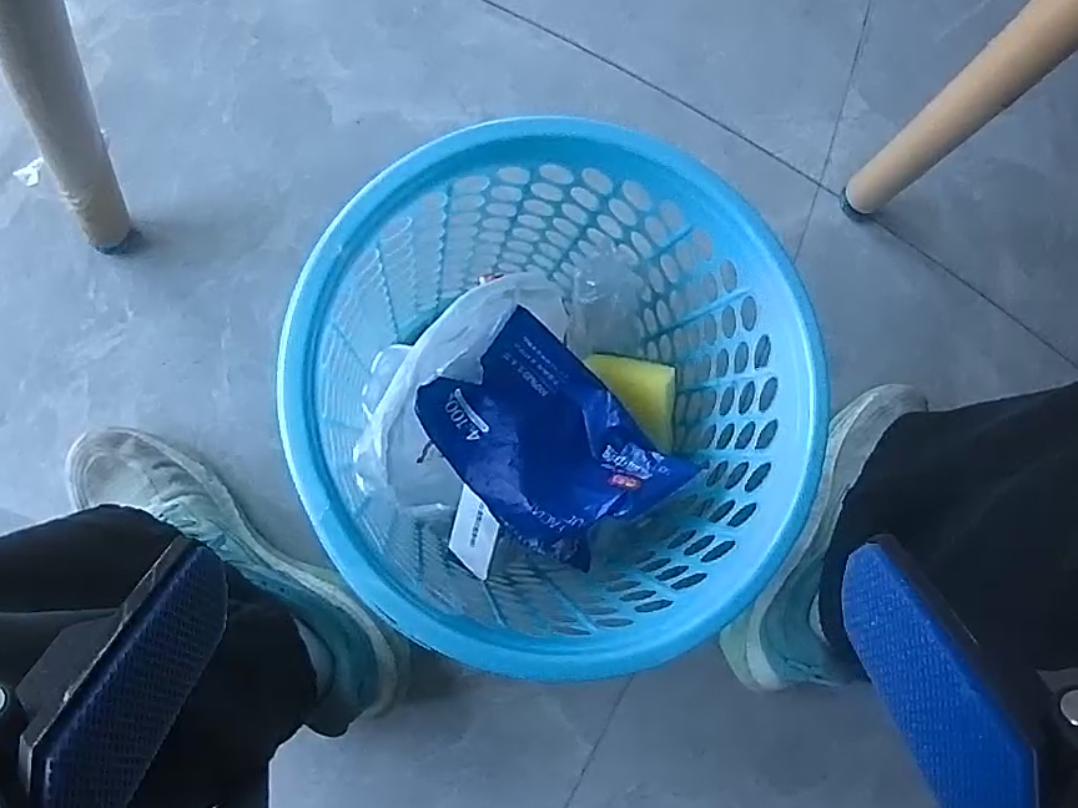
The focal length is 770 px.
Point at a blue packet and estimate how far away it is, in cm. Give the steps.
Location: (538, 438)
Edge pixels: (484, 503), (603, 385)
Span in pixels = √((603 - 484)² + (503 - 385)²) = 168 px
Actual span ≈ 9.1 cm
Depth = focal length × actual span / span in pixels = 770 × 9.1 / 168 = 41.7 cm
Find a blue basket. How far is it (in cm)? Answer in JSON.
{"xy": [504, 196], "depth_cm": 41.6}
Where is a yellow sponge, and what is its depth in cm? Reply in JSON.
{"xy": [635, 382], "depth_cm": 44.5}
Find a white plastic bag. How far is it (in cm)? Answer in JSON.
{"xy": [399, 466], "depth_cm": 42.8}
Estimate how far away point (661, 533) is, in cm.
45.2
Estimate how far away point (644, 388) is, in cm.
44.4
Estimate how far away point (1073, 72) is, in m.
0.831
